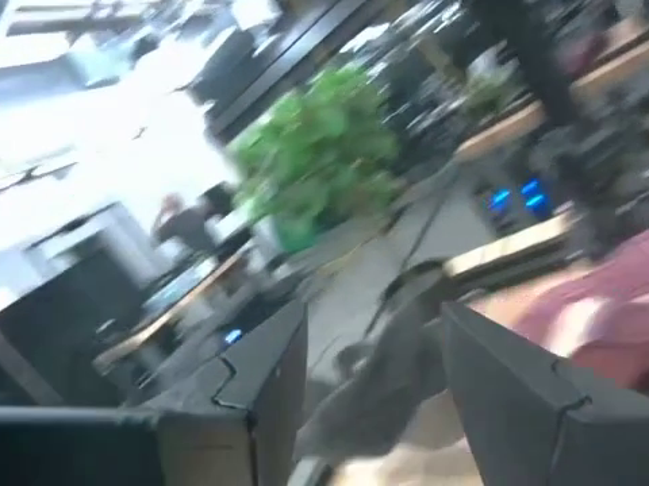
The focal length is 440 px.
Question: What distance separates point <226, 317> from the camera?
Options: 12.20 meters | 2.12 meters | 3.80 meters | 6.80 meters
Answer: 3.80 meters

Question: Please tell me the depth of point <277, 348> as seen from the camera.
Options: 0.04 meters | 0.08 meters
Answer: 0.08 meters

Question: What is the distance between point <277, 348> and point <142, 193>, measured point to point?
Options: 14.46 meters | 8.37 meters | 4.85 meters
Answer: 4.85 meters

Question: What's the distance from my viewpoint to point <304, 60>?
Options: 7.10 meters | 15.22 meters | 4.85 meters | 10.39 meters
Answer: 4.85 meters

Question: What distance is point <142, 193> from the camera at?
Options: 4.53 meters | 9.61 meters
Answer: 4.53 meters

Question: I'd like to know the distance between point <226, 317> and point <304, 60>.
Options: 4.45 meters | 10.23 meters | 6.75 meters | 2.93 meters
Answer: 2.93 meters

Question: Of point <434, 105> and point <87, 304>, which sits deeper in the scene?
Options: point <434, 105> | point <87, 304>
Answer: point <434, 105>

